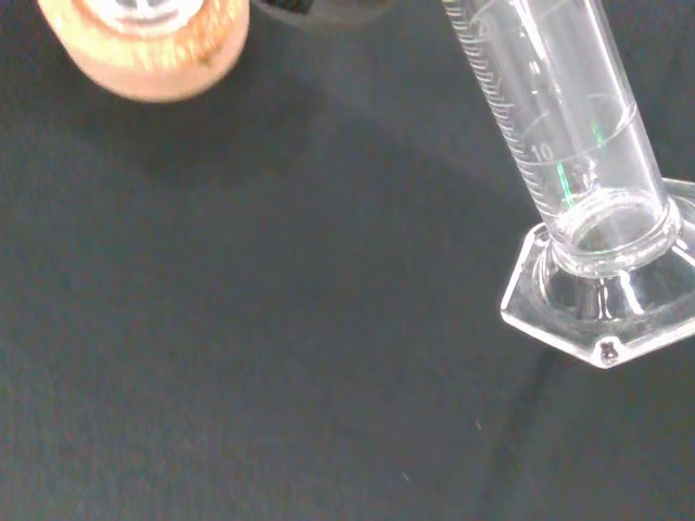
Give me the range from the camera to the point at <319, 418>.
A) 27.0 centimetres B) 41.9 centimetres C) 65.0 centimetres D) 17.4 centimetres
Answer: A
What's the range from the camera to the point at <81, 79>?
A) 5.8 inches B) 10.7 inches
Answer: B
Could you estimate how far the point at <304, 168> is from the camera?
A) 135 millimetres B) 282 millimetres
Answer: B
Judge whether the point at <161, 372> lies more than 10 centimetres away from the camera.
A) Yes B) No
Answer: A
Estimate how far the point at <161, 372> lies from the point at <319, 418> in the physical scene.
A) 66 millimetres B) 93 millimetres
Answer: A
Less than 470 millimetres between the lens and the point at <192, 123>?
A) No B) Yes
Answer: B
